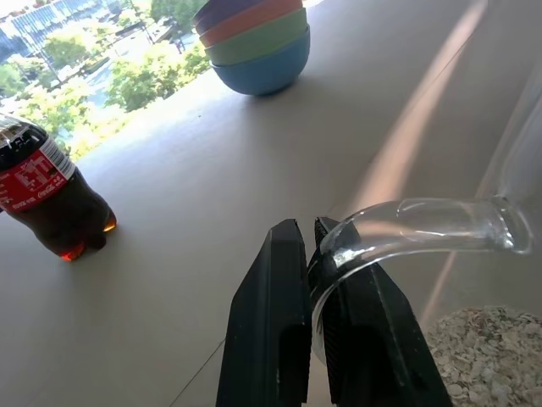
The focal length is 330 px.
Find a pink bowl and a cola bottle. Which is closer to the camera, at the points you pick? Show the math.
Pink bowl: at (241, 23), depth: about 34.0 cm
Cola bottle: at (46, 192), depth: about 23.8 cm
Depths: 23.8 < 34.0
Answer: cola bottle
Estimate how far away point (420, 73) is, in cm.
33.7
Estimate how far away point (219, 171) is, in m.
0.321
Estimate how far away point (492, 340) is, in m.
0.132
